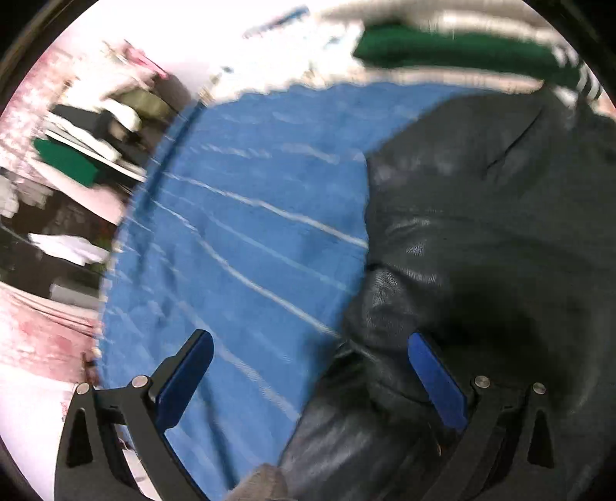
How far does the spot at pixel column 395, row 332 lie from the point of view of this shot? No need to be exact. 0.13 m
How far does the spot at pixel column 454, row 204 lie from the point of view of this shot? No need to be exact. 0.13 m
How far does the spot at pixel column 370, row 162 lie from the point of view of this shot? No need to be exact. 0.17 m
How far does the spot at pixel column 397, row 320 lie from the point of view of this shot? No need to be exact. 0.13 m
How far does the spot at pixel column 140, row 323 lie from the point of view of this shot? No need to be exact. 0.29 m
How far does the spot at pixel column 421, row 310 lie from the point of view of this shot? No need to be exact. 0.12 m
